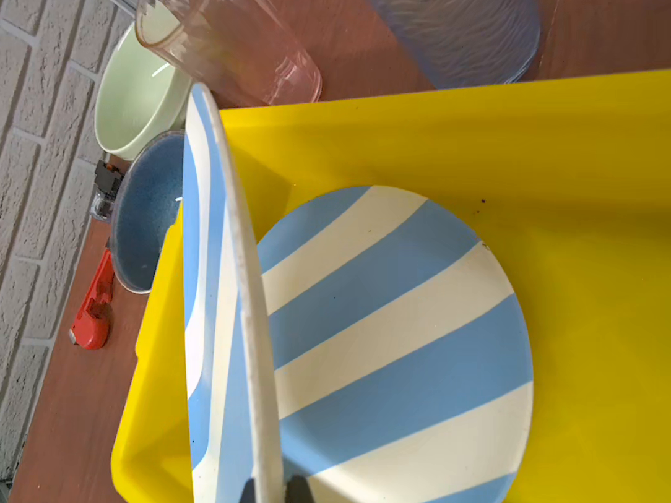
is the surface at (350, 57) nearer to camera compared to the surface at (619, 12)
Yes or no? -> no
the surface at (182, 112) vs the surface at (655, 250), which is further away -> the surface at (182, 112)
From the camera's point of view, which is nearer: the surface at (44, 12) or the surface at (407, 375)? -> the surface at (407, 375)
The surface at (90, 357): more than 10 inches from the lens or not? Yes or no? -> yes
what is distance between the surface at (182, 112) and the surface at (655, 250)
Round it. -> about 15 inches
How long would a straight line from the surface at (407, 375) to the surface at (44, 12) be? Round it. -> about 26 inches
The surface at (90, 357) and the surface at (619, 12): distance? Round it. -> about 22 inches
